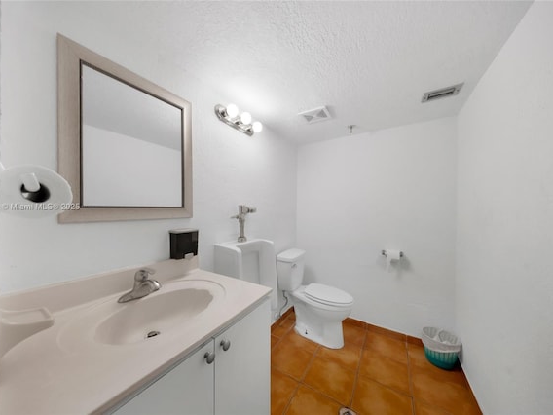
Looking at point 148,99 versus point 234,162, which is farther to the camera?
point 234,162

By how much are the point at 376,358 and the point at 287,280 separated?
0.89m

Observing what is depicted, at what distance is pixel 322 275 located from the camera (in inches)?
85.6

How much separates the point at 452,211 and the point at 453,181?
25cm

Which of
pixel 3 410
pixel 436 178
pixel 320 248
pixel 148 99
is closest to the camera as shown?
pixel 3 410

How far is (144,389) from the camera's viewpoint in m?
0.45

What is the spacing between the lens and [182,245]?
103 centimetres

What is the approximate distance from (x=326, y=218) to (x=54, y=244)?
6.64 ft

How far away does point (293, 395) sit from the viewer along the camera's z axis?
124 centimetres

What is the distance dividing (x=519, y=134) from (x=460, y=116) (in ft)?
2.85

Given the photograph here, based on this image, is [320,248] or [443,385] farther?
[320,248]

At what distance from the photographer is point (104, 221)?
2.62 ft

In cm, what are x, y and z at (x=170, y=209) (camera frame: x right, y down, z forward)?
(-60, 1, 104)

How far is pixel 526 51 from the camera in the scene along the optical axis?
0.86m

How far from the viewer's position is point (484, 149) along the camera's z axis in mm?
1190

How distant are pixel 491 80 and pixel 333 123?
944 millimetres

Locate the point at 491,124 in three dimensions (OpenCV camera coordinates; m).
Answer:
(1.16, -0.46, 1.12)

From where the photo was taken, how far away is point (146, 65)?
95 cm

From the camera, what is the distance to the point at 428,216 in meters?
1.75

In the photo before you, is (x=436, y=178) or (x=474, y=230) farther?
(x=436, y=178)

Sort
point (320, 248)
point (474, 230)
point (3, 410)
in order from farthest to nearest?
point (320, 248)
point (474, 230)
point (3, 410)

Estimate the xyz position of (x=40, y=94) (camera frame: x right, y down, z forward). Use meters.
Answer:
(-0.86, -0.41, 0.65)

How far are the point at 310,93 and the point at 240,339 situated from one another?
1494 millimetres
